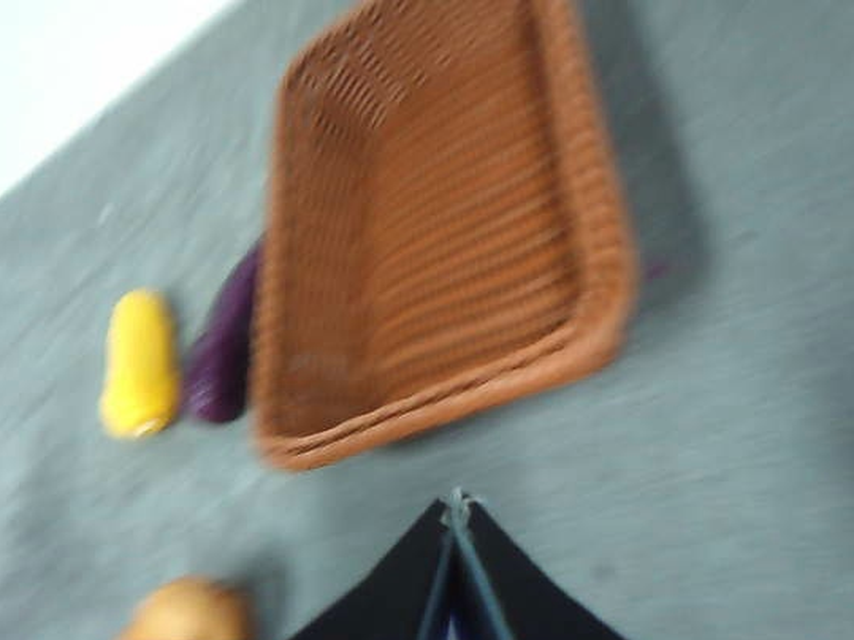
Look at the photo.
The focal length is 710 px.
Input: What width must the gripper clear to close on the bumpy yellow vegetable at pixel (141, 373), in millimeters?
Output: 49 millimeters
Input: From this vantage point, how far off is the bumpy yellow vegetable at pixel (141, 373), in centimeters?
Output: 48.8 centimeters
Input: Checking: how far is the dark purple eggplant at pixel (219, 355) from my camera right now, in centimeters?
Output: 43.5 centimeters
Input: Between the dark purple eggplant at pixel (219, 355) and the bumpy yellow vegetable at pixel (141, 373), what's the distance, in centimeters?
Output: 8.9 centimeters
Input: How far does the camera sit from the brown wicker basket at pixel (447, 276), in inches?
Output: 14.8 inches
